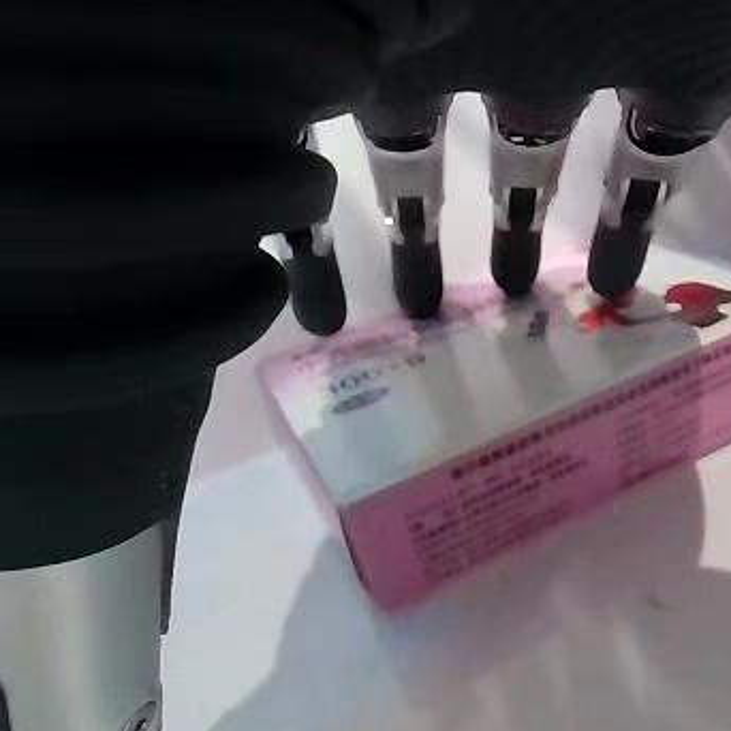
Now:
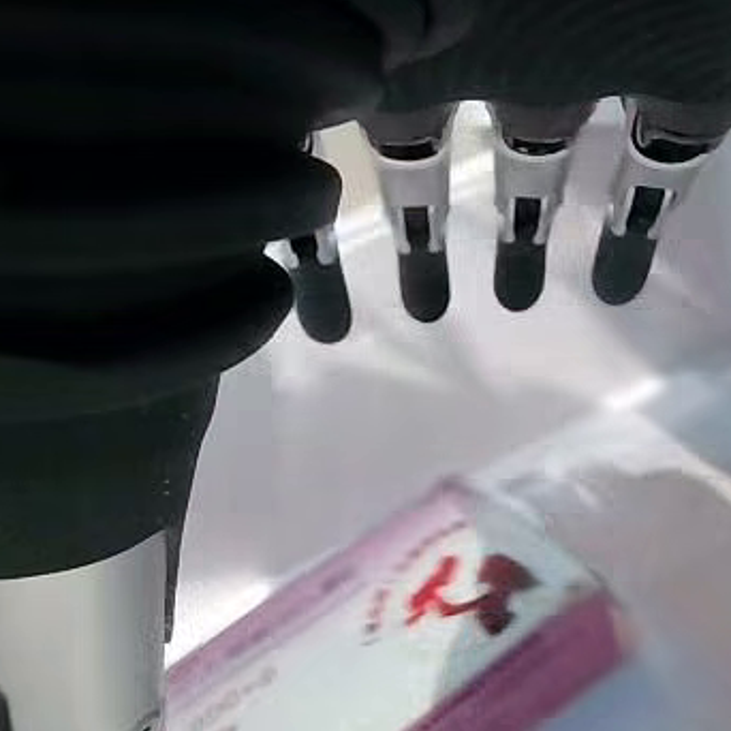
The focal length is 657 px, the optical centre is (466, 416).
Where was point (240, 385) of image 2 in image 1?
hidden
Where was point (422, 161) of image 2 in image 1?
on the gripper
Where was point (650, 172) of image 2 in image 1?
on the gripper
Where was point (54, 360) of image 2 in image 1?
on the gripper
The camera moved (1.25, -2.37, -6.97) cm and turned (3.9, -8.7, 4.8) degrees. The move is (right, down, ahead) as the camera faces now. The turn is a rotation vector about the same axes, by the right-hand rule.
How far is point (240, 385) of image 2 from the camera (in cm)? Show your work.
In image 1: hidden, so can't triangulate
Depth ≈ 23.6 cm
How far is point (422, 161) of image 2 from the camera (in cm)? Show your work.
In image 1: it moves with the camera, so can't triangulate
Depth ≈ 11.0 cm
